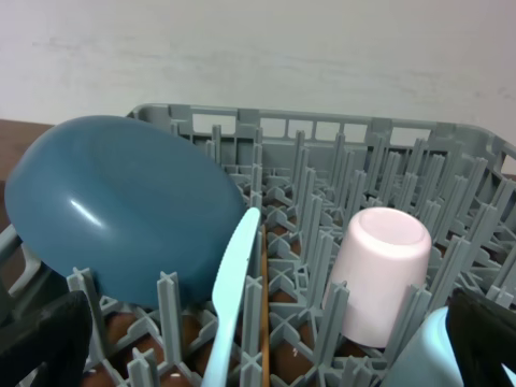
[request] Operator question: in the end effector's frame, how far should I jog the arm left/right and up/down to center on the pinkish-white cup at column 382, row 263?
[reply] Go 7.4 centimeters right and 6.8 centimeters down.
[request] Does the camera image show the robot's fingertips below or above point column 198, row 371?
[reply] In the camera image, the robot's fingertips are above point column 198, row 371.
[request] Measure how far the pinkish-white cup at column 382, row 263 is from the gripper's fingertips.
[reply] Around 15.5 centimeters, I'd say.
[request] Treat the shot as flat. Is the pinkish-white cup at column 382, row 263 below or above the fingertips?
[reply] The pinkish-white cup at column 382, row 263 appears above the fingertips in the shot.
